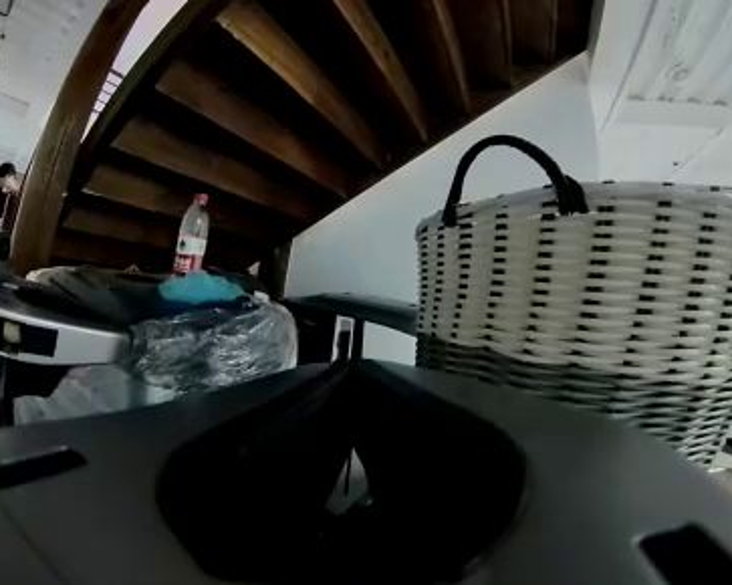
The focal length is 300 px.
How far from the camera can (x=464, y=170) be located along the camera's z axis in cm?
27.6

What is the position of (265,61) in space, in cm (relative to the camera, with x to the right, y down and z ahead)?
(-30.7, -68.3, 71.8)

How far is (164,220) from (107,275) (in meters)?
1.042

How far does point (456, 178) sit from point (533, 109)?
1.541 m

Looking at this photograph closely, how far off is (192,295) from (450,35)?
1251 millimetres

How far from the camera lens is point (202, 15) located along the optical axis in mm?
500

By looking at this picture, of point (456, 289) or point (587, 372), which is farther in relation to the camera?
point (456, 289)

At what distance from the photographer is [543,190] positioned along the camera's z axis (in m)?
0.207

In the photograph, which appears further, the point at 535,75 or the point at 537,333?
the point at 535,75

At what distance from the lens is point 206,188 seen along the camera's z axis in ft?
4.133

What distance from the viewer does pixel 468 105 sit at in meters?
1.335

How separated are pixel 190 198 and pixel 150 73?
0.787m

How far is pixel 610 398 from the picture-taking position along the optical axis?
0.195 meters

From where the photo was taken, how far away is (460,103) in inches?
51.58

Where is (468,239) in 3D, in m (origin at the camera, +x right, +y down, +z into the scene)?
(0.098, -0.048, 0.280)

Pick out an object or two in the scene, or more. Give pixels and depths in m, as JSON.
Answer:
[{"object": "basket", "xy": [601, 295], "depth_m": 0.190}]

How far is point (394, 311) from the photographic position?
116.9 cm

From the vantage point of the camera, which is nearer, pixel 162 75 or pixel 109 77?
pixel 162 75
